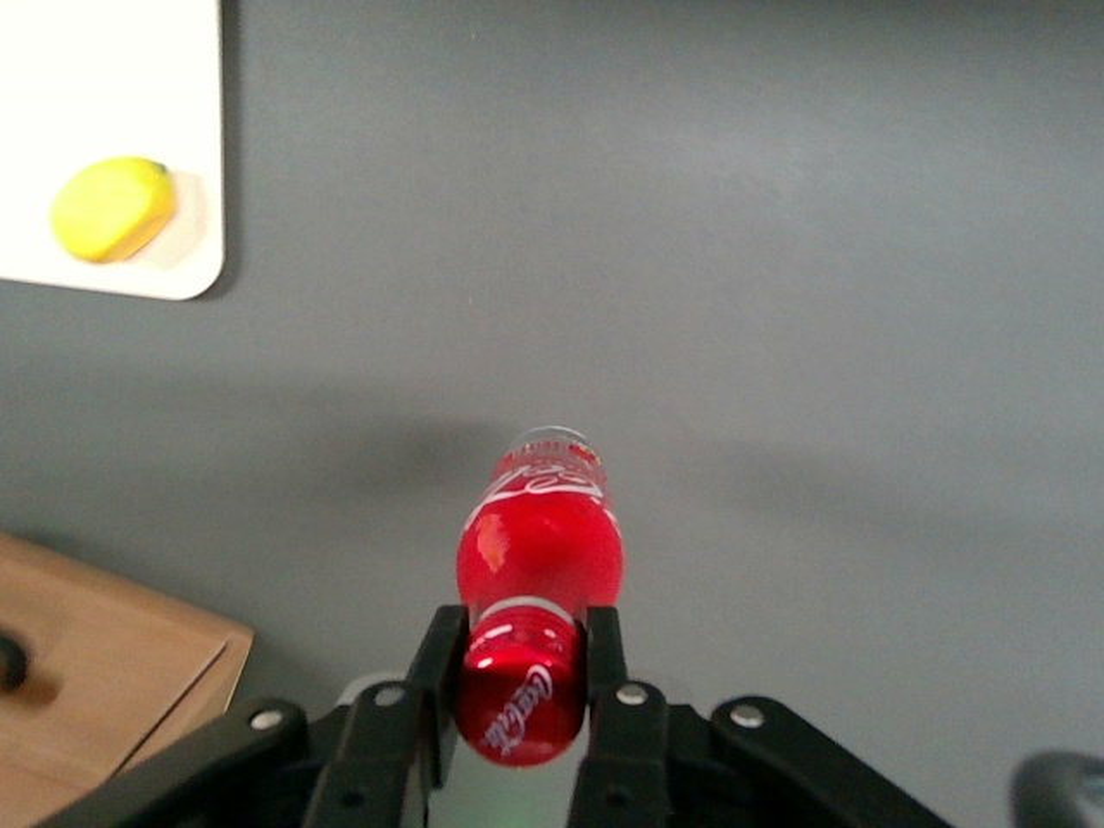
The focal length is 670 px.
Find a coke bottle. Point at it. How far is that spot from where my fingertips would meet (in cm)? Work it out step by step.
Where the fingertips would meet: at (518, 643), depth: about 15.5 cm
Coke bottle: at (537, 547), depth: about 17.0 cm
Forward = object depth - fingertip depth = 17.0 - 15.5 = 1.5 cm
Right of the fingertips: about 0.4 cm
Down from the fingertips: about -1.9 cm
Distance = sqrt(forward^2 + right^2 + down^2) = sqrt(1.5^2 + 0.4^2 + (-1.9)^2) = 2.5 cm
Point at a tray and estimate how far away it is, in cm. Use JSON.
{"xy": [104, 78], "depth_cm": 43.6}
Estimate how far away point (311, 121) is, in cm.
44.5
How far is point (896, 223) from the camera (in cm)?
46.7
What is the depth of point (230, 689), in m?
0.501
